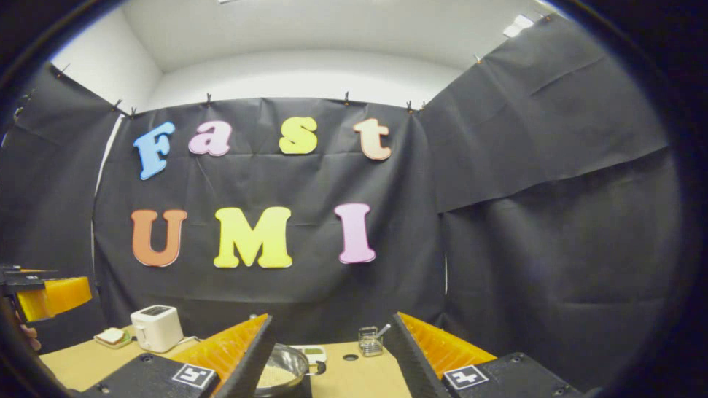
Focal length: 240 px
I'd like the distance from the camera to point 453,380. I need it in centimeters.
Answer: 5.7 cm
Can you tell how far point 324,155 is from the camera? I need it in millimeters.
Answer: 1208 mm
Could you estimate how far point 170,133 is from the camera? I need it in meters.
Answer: 0.978 m
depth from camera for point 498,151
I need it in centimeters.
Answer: 78.2 cm
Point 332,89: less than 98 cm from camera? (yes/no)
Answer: no
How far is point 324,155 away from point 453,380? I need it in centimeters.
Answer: 121.5 cm
